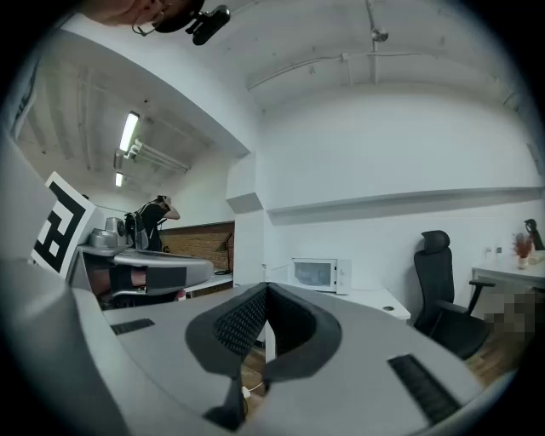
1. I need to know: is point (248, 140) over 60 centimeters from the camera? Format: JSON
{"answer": true}
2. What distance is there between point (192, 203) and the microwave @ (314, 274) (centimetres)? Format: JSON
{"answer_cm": 230}
